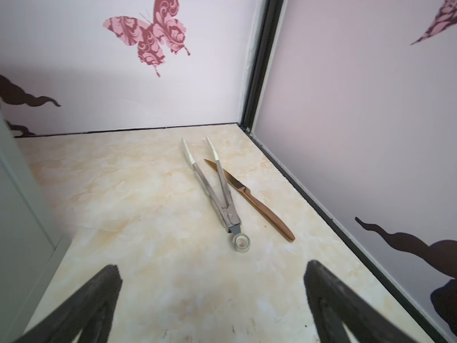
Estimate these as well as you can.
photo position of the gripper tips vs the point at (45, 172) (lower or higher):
lower
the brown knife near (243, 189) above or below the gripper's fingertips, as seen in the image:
above
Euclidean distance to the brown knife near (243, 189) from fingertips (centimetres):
26
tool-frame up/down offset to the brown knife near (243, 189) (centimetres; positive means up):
-11
